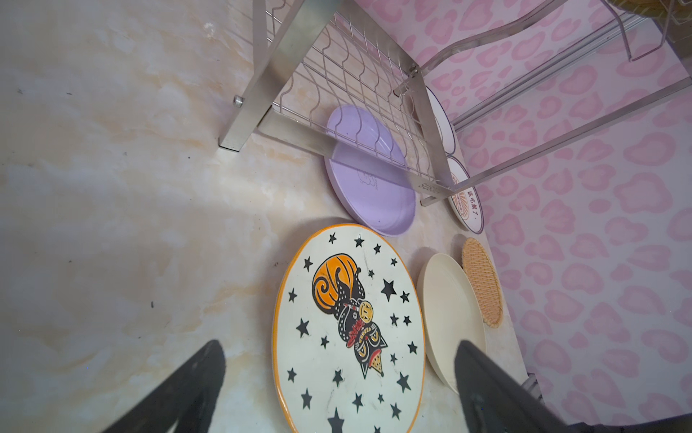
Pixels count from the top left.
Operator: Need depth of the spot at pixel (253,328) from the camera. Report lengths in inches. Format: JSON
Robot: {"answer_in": 8.1}
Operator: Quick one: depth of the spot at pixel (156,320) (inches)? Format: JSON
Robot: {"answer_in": 6.5}
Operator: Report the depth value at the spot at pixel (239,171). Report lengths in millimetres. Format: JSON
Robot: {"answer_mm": 241}
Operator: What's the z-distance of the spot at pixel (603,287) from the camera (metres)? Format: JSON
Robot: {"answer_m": 0.564}
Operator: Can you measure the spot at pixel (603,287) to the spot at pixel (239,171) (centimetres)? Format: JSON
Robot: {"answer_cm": 81.3}
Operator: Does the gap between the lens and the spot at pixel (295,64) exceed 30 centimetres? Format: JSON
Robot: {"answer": false}
